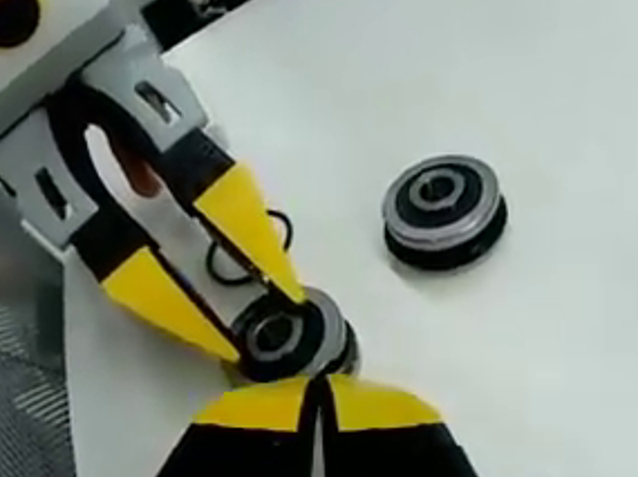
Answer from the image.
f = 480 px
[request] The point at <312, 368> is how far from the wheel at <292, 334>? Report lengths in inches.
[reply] 0.5 inches or so.
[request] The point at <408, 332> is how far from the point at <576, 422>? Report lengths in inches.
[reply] 2.4 inches or so.
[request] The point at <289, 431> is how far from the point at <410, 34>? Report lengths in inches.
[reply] 11.0 inches or so.
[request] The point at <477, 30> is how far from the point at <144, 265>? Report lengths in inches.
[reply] 9.5 inches or so.
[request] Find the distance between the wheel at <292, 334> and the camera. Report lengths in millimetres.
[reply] 142 millimetres, roughly.
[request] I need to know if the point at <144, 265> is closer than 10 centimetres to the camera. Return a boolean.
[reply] False
